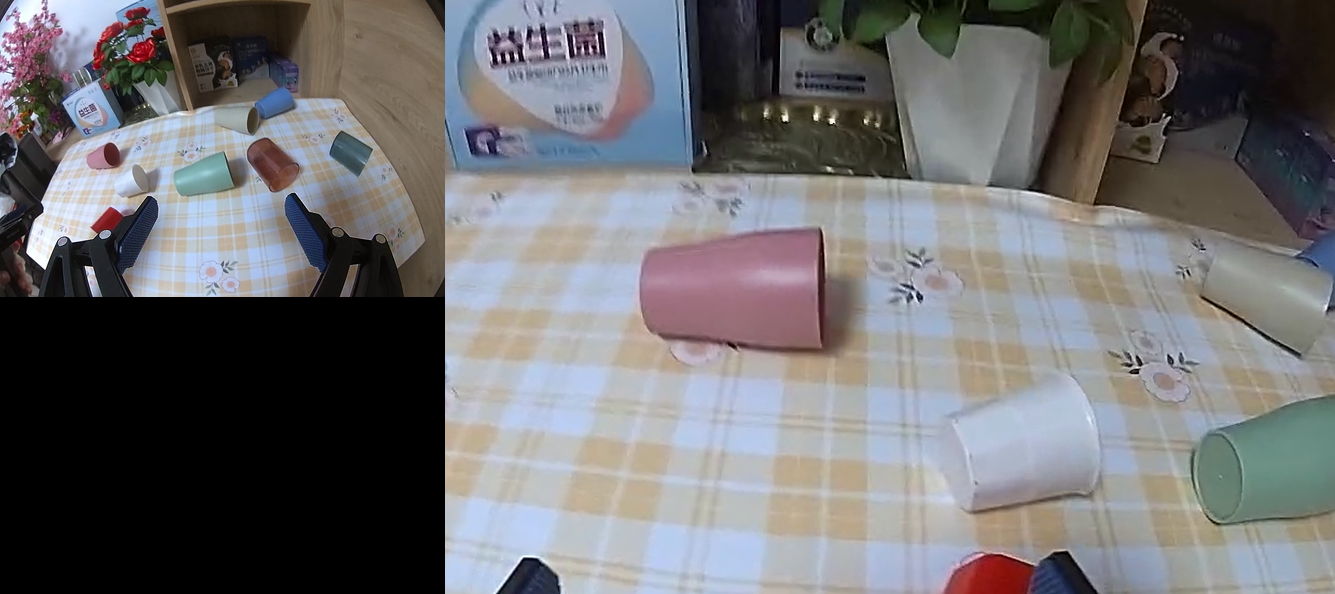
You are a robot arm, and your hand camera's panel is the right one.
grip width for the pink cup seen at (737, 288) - 6 cm
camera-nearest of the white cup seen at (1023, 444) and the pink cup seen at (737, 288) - the white cup
